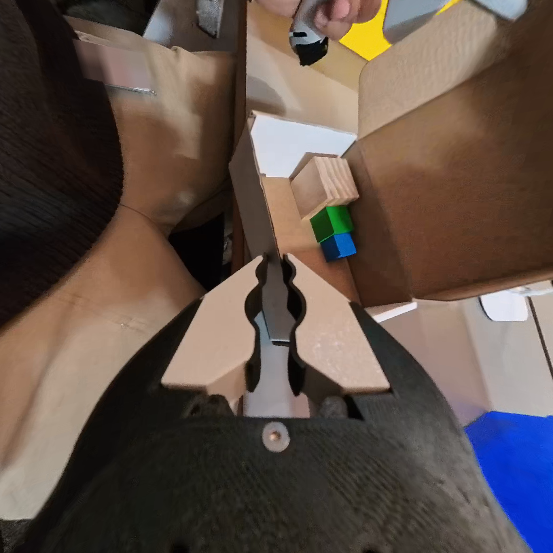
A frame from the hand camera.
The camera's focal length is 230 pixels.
So how far away from us is the blue cube at (339, 246) in this picture? Reply in plain English.
Looks like 0.205 metres.
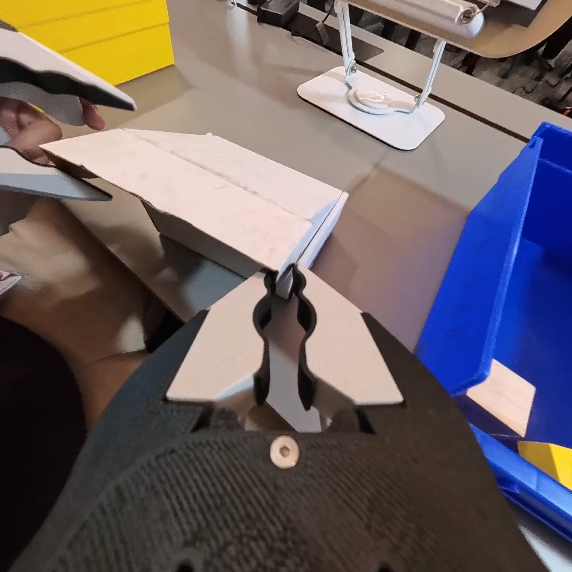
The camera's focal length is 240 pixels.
So how far away from us is the stand at (374, 96) in this picture? Reply in plain English.
Looks like 0.408 metres.
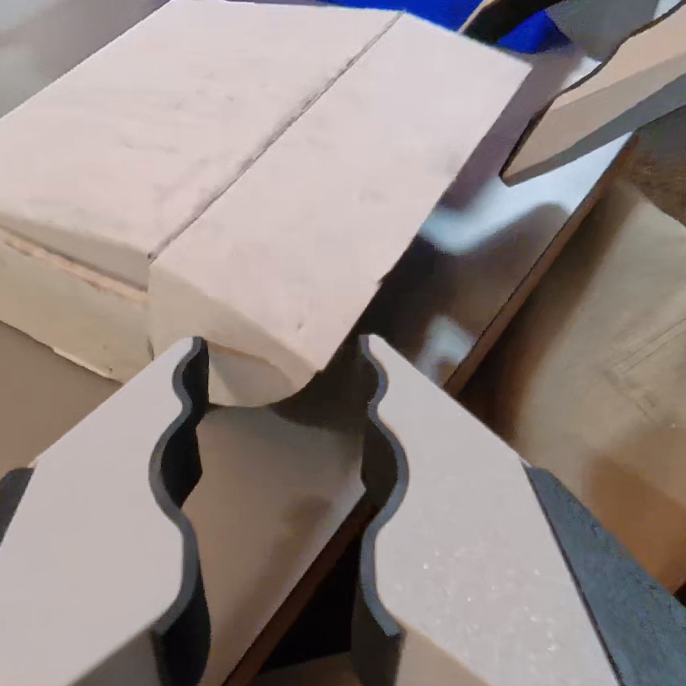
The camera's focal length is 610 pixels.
So how far away from us is the white mailer box at (193, 156) in this picture? Reply in plain English.
Looks like 0.182 metres.
